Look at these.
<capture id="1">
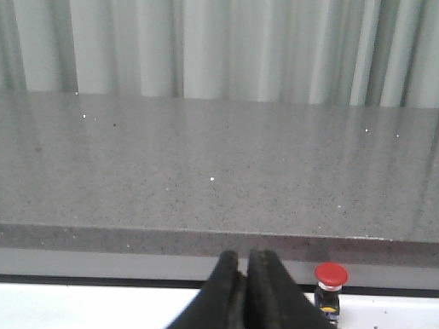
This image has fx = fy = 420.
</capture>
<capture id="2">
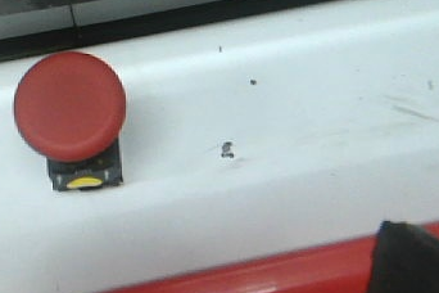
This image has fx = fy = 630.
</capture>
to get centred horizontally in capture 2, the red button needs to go right.
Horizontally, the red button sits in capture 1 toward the right.
